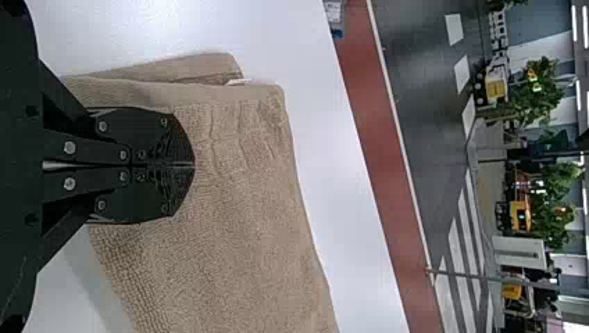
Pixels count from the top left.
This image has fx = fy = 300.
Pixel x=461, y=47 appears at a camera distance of 266 inches.
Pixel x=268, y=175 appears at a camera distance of 11 inches.
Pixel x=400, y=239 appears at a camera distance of 107 inches.
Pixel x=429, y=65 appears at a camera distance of 166 inches.
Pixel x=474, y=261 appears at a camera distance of 214 inches.
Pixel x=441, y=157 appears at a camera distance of 167 inches.
